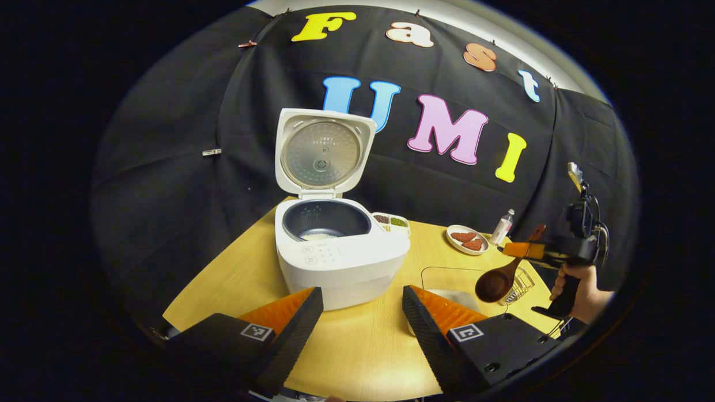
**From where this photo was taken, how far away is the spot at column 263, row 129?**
0.728 meters

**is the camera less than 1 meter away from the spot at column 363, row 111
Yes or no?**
Yes

